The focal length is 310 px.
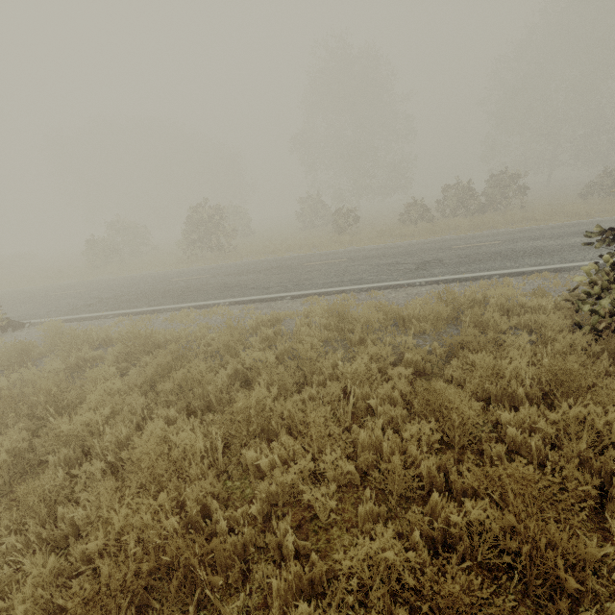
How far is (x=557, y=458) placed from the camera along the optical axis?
3127 mm

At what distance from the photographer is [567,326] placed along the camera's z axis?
516cm

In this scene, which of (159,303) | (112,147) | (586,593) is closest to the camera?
(586,593)

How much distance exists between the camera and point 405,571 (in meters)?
2.17

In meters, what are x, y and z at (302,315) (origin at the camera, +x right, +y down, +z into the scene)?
(-0.13, 0.20, 7.61)

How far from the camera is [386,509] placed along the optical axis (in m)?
2.77

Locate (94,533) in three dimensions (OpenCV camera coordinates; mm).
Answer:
(-1889, 2008, 2729)

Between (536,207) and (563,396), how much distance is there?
2080 cm

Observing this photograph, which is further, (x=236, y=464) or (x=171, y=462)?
(x=236, y=464)

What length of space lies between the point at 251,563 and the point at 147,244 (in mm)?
28162

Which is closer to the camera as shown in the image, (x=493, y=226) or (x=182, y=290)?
(x=182, y=290)

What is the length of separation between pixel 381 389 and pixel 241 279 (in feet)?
28.2

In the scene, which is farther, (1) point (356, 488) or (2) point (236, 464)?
(2) point (236, 464)

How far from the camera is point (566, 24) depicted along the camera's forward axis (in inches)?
1089

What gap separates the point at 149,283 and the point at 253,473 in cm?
1189

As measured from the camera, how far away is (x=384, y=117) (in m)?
34.9

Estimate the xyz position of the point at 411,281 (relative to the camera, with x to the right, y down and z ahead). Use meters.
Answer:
(3.01, -0.76, 8.88)

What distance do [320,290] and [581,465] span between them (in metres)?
6.88

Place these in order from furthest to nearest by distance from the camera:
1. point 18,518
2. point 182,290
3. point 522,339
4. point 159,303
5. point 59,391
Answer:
point 182,290 > point 159,303 > point 59,391 > point 522,339 > point 18,518

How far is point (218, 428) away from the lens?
4000mm

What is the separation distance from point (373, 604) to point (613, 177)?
2799cm

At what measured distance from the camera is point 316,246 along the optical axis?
18.8 metres
